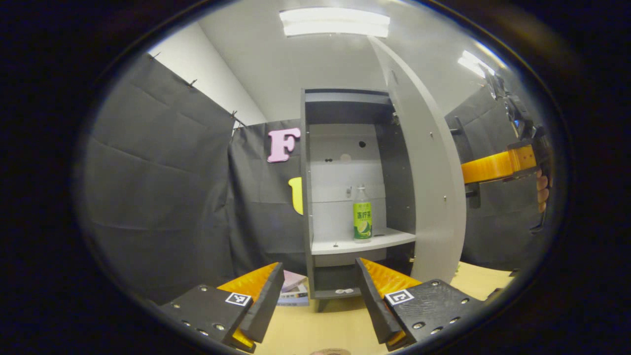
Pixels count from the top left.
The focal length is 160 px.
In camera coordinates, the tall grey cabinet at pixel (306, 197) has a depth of 44.8 centimetres.
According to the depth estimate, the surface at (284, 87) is 229.2 centimetres from the camera.
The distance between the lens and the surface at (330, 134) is 82.3 centimetres.
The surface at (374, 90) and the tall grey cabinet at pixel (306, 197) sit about 59.0 centimetres from each other.
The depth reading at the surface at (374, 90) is 55.5 centimetres.
